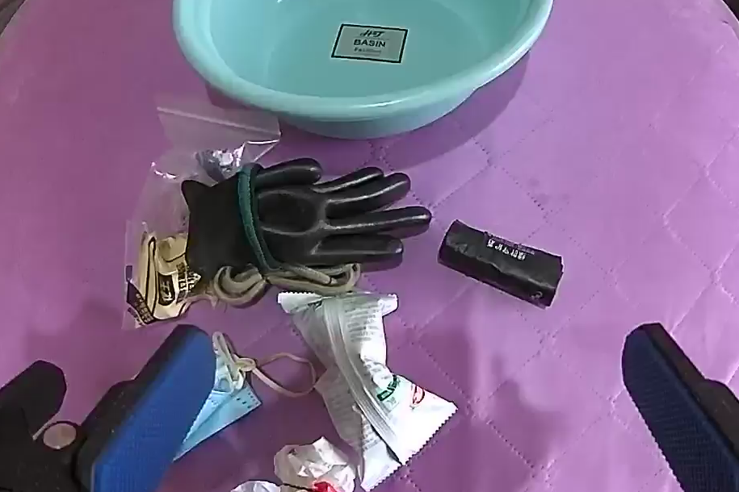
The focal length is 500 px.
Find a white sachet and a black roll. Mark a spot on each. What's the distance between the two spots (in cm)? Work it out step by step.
White sachet: pixel (375, 377), depth ≈ 24.0 cm
Black roll: pixel (501, 264), depth ≈ 29.5 cm
Gap in the image plane ≈ 8.7 cm
Depth gap = 29.5 - 24.0 = 5.5 cm
Straight-line distance = √(gap in the image plane² + depth gap²) = √(8.7² + 5.5²) = 10.3 cm
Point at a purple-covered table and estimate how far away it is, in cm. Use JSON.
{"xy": [634, 191], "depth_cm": 34.0}
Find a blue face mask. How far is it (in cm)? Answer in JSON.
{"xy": [226, 405], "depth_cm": 26.4}
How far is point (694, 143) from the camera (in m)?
0.36
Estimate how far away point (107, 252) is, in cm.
31.9
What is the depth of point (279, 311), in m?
0.31
